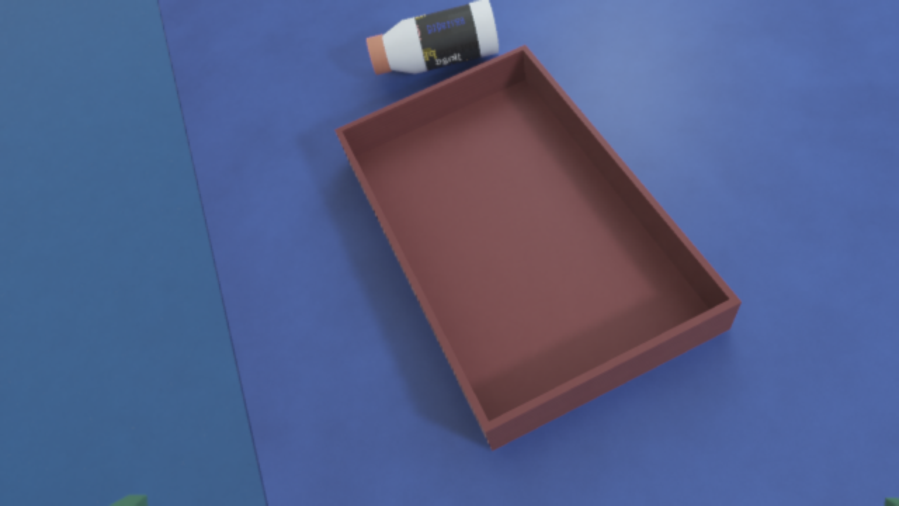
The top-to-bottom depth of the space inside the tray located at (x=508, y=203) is 30 mm.
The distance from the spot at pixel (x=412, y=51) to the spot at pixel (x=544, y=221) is 182 mm.
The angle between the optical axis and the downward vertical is 34 deg.
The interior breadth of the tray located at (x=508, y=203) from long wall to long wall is 150 mm.
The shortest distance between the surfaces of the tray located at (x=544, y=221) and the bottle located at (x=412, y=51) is 28 mm.
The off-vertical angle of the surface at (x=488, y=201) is 90 deg.
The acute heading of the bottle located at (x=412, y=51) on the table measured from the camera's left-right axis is 10 deg.
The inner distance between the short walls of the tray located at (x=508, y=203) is 245 mm.
